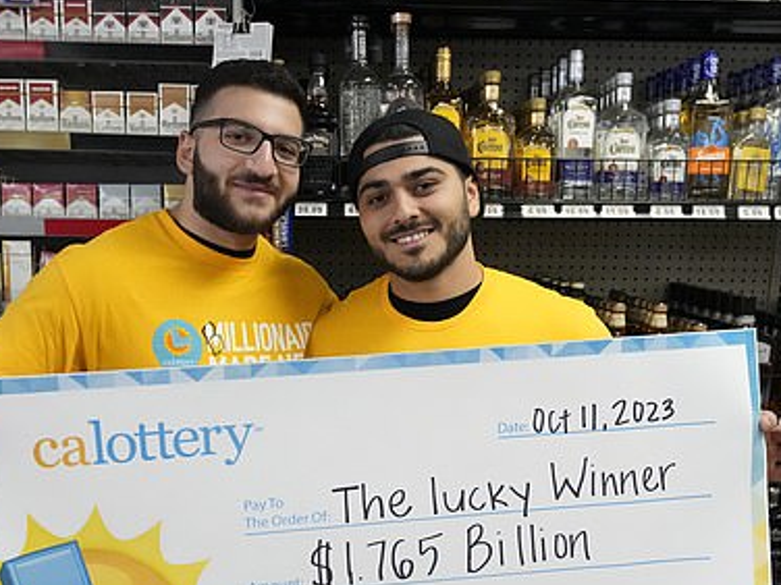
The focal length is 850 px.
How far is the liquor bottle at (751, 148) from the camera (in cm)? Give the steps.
Edge pixels: (753, 106), (749, 202)
Real span: about 28.1 cm
Span in pixels = sqrt((753 - 749)^2 + (202 - 106)^2) = 96 px
Distance = focal length * real span / span in pixels = 850 * 28.1 / 96 = 248.8 cm
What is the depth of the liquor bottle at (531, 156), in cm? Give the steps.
Edge pixels: (535, 96), (535, 202)
Real span: about 30.8 cm
Span in pixels = 202 - 96 = 106 px
Distance = focal length * real span / span in pixels = 850 * 30.8 / 106 = 247.0 cm
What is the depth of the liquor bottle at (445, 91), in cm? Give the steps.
Edge pixels: (441, 45), (459, 128)
Real span: about 24.9 cm
Span in pixels = sqrt((459 - 441)^2 + (128 - 45)^2) = 85 px
Distance = focal length * real span / span in pixels = 850 * 24.9 / 85 = 249.0 cm
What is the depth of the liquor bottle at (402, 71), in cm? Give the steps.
Edge pixels: (403, 12), (403, 108)
Real span: about 28.2 cm
Span in pixels = 108 - 12 = 96 px
Distance = focal length * real span / span in pixels = 850 * 28.2 / 96 = 249.7 cm
